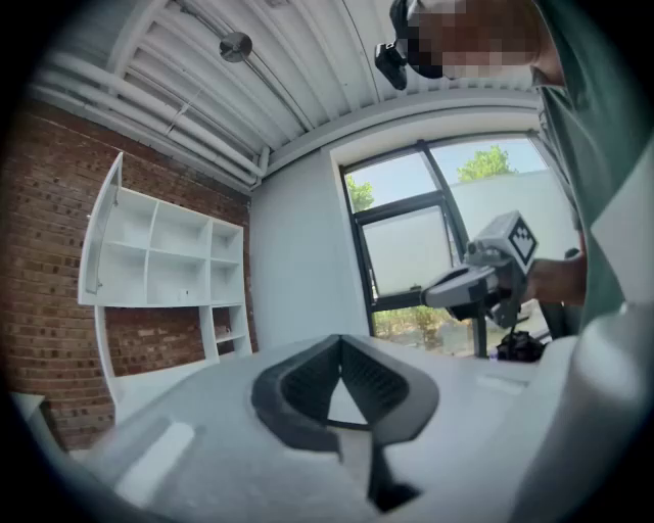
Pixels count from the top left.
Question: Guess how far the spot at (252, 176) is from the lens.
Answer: 143 centimeters

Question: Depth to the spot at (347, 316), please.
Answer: 110 centimeters

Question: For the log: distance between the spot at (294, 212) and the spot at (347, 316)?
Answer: 105 centimeters

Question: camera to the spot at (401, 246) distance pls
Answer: 137 centimeters

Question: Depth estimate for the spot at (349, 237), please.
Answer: 130 centimeters

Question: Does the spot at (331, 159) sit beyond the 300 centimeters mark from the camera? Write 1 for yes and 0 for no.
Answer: 0

